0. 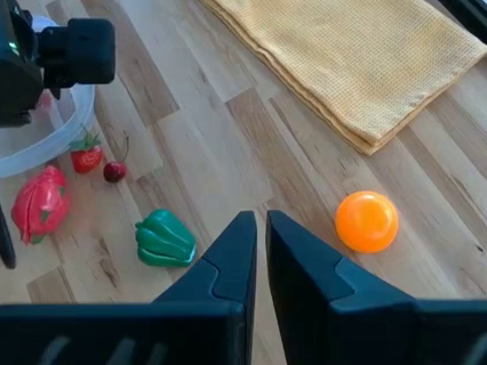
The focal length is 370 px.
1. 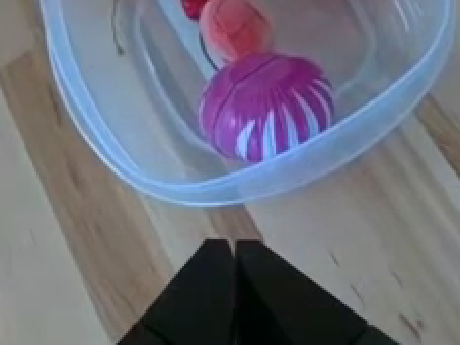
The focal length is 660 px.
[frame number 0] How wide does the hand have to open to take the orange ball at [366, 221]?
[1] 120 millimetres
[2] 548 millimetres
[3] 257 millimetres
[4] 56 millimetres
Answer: [4]
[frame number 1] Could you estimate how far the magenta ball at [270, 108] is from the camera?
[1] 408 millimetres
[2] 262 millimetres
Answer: [2]
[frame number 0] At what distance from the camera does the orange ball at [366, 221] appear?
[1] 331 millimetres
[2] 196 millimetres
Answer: [1]
